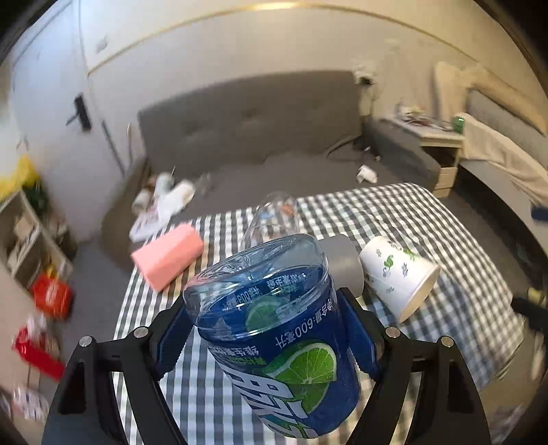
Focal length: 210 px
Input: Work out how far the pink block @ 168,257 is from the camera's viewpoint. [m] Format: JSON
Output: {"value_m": 0.246}
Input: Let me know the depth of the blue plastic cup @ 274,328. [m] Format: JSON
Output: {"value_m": 0.064}
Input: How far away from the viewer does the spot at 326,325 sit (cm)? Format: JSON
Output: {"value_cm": 7.4}
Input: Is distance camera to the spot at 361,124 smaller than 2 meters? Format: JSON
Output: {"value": true}
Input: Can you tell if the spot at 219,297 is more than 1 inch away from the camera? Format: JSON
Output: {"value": true}
